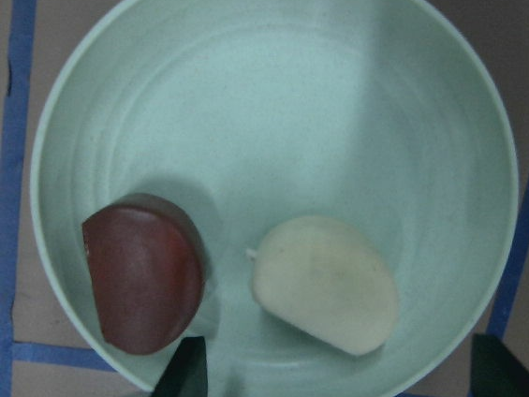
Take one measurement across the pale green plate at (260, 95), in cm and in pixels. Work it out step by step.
True size ≈ 19.8 cm
Edges: (31, 188), (517, 188)
Apparent size = 517 - 31 = 486 px
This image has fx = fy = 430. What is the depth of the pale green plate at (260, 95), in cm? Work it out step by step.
Depth = focal length × true size / apparent size = 430 × 19.8 / 486 = 17.5 cm
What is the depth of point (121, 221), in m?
0.164
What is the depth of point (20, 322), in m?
0.209
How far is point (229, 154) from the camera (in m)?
0.196
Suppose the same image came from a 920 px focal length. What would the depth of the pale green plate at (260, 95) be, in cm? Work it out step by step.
Depth = focal length × true size / apparent size = 920 × 19.8 / 486 = 37.5 cm
